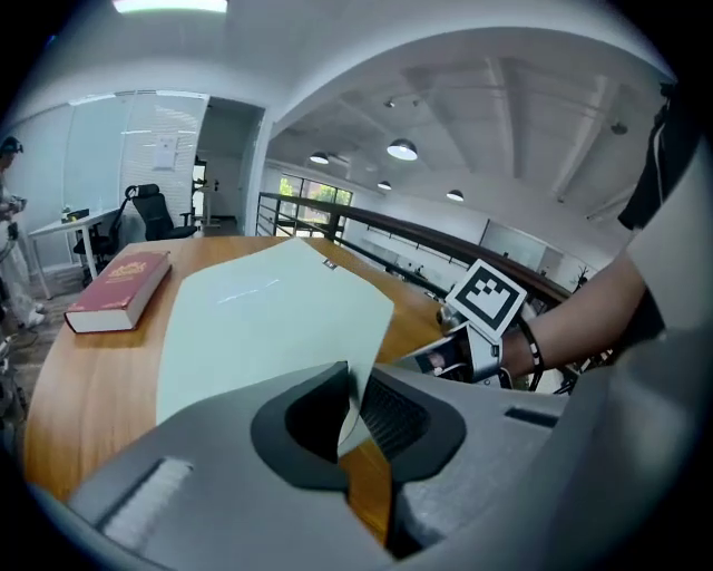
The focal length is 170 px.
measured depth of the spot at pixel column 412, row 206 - 613 centimeters
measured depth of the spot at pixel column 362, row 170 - 535 centimeters
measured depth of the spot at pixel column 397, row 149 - 224 centimeters
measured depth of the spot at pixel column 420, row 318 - 47 centimeters
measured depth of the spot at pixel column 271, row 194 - 217 centimeters
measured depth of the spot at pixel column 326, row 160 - 401 centimeters
